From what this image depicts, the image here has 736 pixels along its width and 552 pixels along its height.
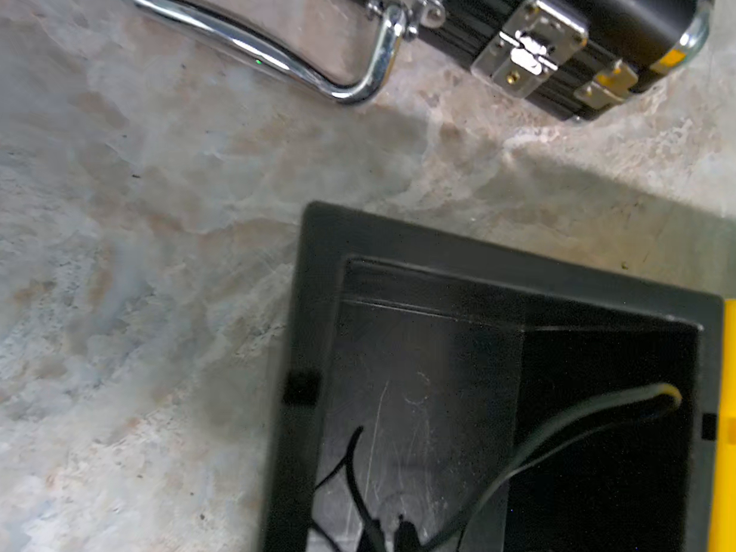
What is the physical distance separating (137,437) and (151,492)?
0.060 feet

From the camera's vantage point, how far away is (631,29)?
0.452ft

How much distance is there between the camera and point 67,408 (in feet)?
0.442

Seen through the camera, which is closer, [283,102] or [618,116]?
[283,102]

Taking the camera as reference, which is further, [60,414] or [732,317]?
[60,414]

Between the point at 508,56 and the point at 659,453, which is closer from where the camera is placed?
the point at 659,453

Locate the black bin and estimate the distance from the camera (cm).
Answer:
[500, 270], 9.2 cm

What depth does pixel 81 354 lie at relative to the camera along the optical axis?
0.451 feet

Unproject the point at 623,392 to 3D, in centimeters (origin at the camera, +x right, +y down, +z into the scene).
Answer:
(8.2, 3.5, 12.3)

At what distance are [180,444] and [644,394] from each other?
15.4cm

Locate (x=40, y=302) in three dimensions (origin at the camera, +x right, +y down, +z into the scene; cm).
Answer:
(-10.8, 0.9, 13.6)

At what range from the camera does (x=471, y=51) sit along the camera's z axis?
16.7 cm

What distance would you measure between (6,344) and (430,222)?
0.508ft

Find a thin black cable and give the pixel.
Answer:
[533, 455]

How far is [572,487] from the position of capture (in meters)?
0.135

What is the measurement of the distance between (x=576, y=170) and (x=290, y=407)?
18.4 cm

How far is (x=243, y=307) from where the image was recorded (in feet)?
0.499

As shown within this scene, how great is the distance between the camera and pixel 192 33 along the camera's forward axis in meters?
0.153

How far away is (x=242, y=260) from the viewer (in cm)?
15.4
